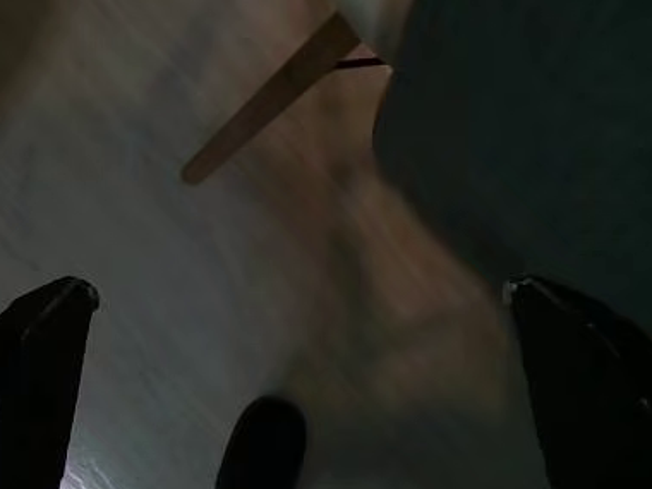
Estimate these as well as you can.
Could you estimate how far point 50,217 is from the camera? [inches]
Roughly 24.3 in.

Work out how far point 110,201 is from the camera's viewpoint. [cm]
Approximately 62.6 cm.

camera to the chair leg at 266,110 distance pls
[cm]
The depth is 50.9 cm.

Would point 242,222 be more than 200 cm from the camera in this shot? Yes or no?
no

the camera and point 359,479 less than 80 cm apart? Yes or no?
yes

